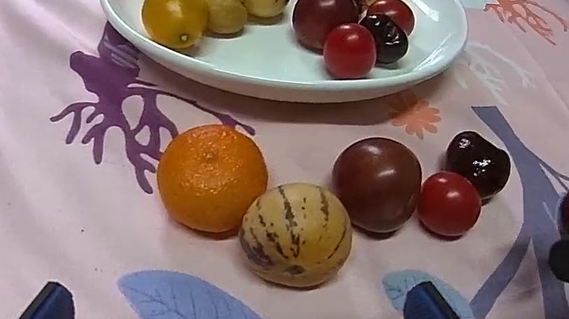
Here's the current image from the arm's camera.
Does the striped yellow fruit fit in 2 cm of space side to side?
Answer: No
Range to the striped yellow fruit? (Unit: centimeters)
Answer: 13.8 cm
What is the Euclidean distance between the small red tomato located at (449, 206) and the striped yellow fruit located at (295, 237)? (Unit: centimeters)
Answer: 7.9 cm
